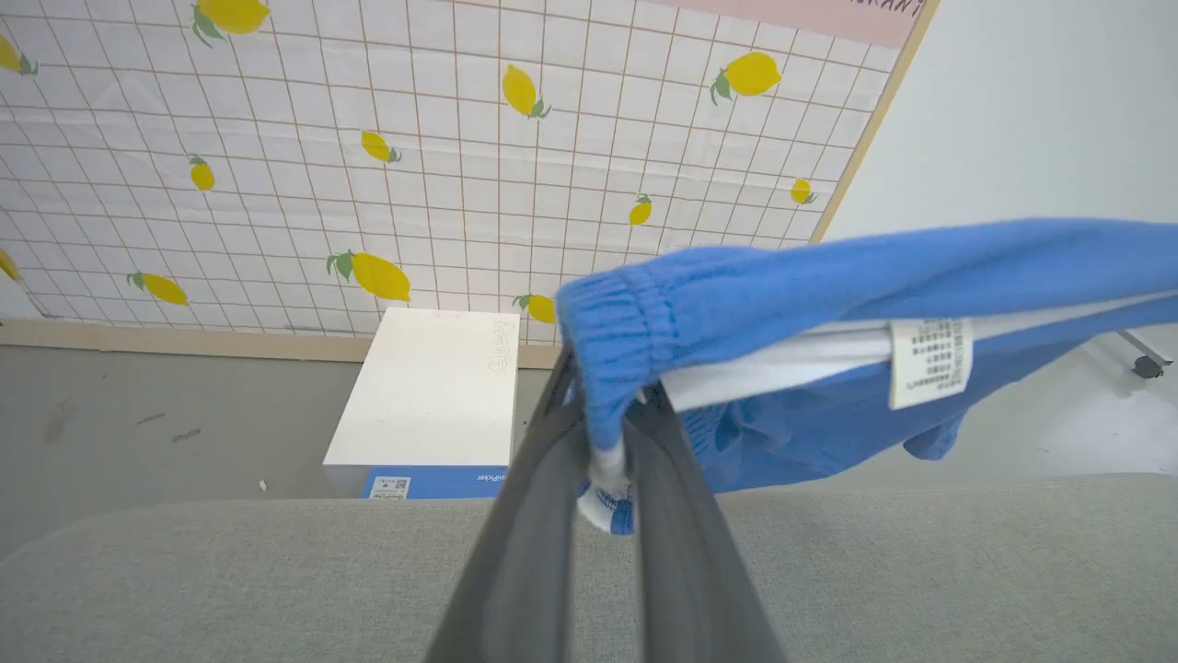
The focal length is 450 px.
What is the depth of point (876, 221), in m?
0.875
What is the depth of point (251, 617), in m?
0.233
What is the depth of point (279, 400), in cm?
72.0
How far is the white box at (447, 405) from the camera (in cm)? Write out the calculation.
Actual span ≈ 21.9 cm
Edges: (347, 401), (513, 409)
Span in the image = √((513 − 347)² + (409 − 401)²) = 166 px
Depth = focal length × actual span / span in the image = 450 × 21.9 / 166 = 59.4 cm
